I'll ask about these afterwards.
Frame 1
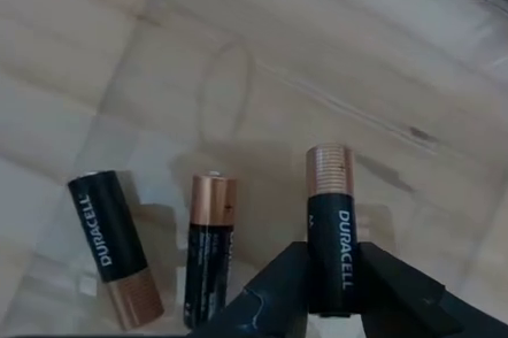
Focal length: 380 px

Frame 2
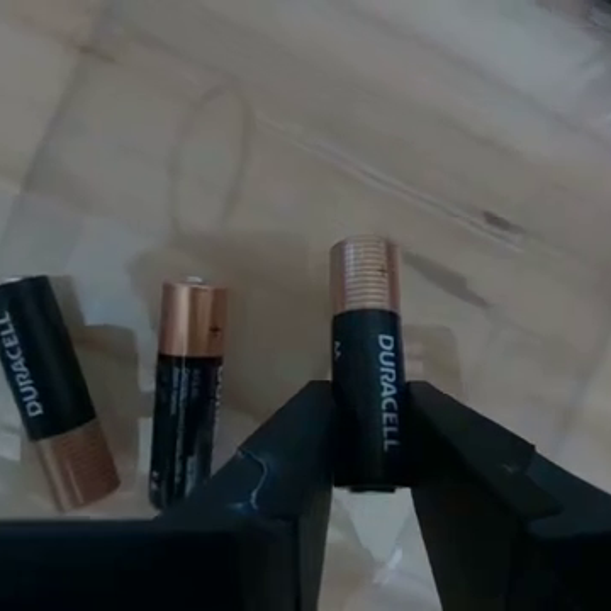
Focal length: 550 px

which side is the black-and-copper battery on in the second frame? left
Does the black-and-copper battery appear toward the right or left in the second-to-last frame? left
